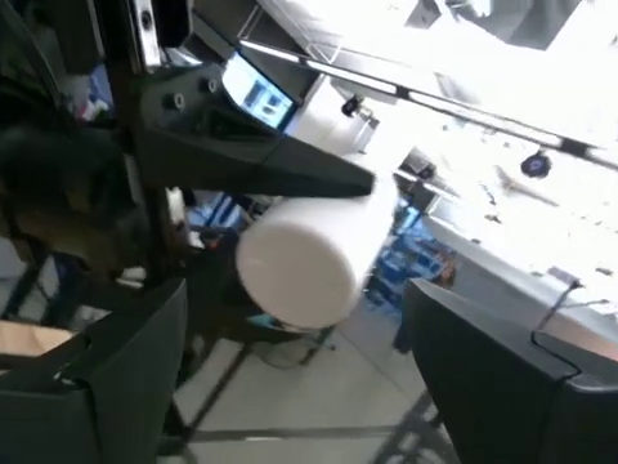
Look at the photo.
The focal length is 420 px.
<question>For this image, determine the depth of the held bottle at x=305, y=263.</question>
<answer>0.4 ft</answer>
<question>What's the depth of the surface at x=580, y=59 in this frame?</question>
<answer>8.9 ft</answer>
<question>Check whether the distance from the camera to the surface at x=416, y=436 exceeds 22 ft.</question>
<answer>Nope</answer>
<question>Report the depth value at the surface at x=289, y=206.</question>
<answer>0.4 ft</answer>
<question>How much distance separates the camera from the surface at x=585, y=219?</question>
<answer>14.0 ft</answer>
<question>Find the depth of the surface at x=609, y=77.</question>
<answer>8.8 ft</answer>
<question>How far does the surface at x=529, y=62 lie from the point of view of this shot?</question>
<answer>9.5 ft</answer>
